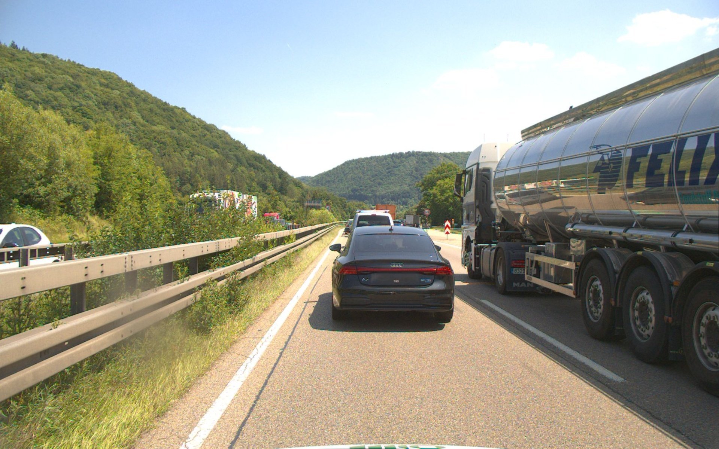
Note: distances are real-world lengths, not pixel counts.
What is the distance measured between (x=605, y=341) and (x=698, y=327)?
6.14 feet

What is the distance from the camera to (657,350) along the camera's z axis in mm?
6537

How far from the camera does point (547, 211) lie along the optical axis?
1112 cm

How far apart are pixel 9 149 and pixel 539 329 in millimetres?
44423

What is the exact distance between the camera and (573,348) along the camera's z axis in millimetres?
7185

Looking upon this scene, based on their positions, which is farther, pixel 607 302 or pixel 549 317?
pixel 549 317

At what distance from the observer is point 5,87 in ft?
140

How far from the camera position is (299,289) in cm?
1322

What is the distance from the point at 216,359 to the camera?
638cm

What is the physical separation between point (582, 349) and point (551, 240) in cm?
615

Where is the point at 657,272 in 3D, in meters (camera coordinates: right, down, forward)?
(3.17, 0.54, 6.57)

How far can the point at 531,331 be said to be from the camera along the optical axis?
8.34 meters

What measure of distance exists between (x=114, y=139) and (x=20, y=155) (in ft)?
72.3

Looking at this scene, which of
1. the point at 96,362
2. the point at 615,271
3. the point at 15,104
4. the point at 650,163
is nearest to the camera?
the point at 96,362

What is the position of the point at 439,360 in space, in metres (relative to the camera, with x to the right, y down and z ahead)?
(0.79, 1.43, 6.51)

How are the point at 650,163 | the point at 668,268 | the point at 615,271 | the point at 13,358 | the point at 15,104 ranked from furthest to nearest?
the point at 15,104
the point at 615,271
the point at 650,163
the point at 668,268
the point at 13,358

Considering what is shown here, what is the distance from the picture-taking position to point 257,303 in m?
9.93

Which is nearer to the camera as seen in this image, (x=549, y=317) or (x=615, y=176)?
(x=615, y=176)

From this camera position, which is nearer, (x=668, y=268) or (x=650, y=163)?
(x=668, y=268)

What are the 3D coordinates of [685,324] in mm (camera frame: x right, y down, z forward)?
(3189, 990, 6019)

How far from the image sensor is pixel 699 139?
6.08 meters

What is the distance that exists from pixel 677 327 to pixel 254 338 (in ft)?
16.0

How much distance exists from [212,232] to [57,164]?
49356mm
